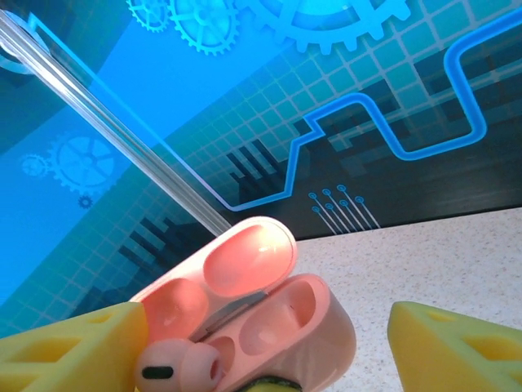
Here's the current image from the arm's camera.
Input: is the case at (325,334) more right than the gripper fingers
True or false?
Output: true
